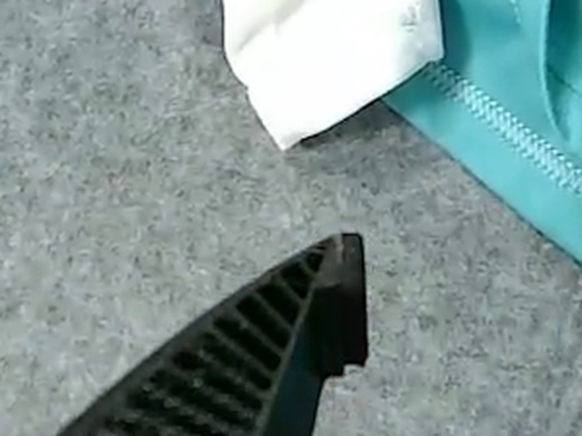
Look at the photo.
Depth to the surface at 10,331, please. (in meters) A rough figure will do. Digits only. 0.29
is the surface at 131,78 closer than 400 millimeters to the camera yes
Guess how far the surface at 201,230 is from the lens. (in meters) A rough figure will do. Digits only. 0.26
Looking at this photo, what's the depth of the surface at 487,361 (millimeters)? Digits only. 210
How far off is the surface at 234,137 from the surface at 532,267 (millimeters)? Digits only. 97
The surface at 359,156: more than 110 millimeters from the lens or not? yes
